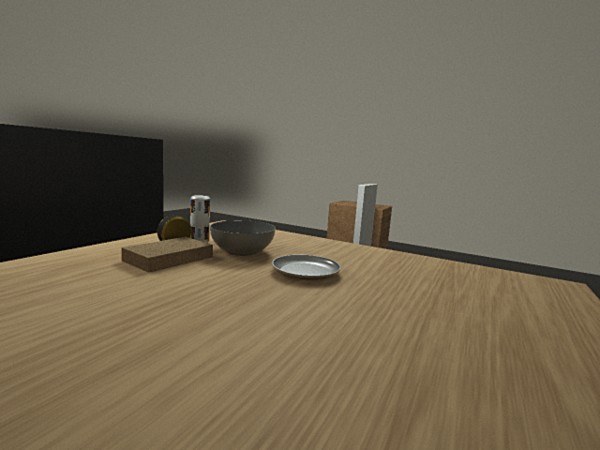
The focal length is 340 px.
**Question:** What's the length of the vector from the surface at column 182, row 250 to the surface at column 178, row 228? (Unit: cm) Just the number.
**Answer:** 14.6

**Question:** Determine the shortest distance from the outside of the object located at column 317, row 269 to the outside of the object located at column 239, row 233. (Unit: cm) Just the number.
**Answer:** 6.6

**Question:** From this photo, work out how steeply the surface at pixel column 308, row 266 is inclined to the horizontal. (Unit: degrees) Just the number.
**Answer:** 2

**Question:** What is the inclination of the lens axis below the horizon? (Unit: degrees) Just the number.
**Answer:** 11

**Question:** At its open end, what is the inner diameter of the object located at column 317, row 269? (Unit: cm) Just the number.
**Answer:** 15.3

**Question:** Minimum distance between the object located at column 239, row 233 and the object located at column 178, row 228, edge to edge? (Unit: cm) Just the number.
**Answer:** 6.2

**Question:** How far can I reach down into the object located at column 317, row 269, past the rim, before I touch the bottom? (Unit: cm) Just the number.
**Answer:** 1.6

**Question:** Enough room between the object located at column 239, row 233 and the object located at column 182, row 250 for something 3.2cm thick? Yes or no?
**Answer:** no

